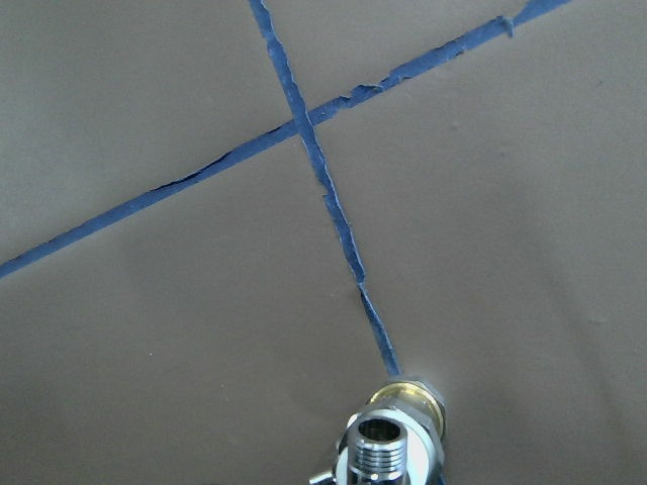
1. Tell me the distance between the camera and the point at <215, 60>.
0.309 m.
2. what depth is the point at <18, 207> at
0.357 m.
3. How far off is the point at <94, 28> from the point at <109, 89>?
0.049 m.
4. Is the gap between the camera and the point at <123, 344> smaller than 0.48 m? Write 1 for yes and 0 for no.
1
5. Camera distance of the point at <109, 89>?
0.335 m.
6. So how far away from us is the point at <441, 50> in this picture?
0.266 m.
